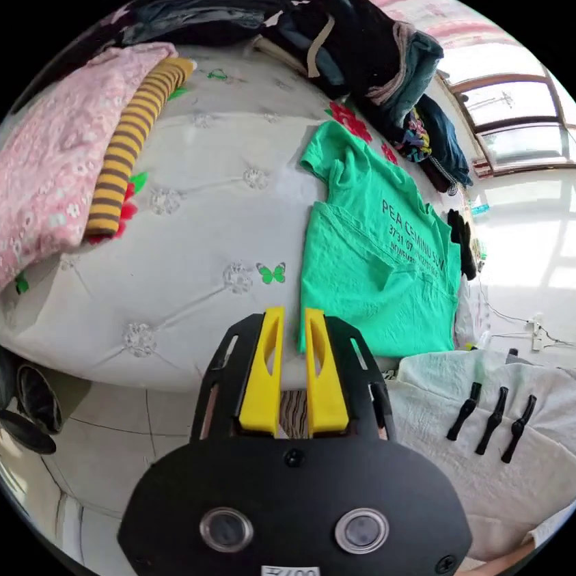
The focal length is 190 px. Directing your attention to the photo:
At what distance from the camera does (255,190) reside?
0.802 ft

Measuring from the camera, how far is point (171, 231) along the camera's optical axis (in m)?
0.187

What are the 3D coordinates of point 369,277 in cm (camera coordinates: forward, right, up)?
(32.4, 14.4, 2.2)

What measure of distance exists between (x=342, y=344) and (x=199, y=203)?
21.8 cm

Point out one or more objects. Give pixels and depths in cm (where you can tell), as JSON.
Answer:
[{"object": "striped garment", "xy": [129, 143]}, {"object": "green shirt", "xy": [372, 262], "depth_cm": 33.0}, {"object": "white bed", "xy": [201, 201], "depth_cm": 20.7}, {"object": "pink blanket", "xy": [30, 174]}]

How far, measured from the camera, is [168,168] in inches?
7.39

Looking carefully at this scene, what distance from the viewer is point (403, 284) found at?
1.251ft

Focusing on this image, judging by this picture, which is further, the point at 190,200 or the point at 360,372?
the point at 190,200

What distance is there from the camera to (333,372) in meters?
0.075

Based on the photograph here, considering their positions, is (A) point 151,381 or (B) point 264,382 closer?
(B) point 264,382

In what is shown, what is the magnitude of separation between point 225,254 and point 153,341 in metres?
0.123

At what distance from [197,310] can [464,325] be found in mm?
960

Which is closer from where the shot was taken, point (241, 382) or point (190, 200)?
point (241, 382)

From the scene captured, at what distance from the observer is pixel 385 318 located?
333 millimetres

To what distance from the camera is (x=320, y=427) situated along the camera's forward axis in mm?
55

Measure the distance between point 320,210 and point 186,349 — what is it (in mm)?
260

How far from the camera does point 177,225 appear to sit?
0.192m

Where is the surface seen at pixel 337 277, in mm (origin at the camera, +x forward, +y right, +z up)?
(287, 76, 18)
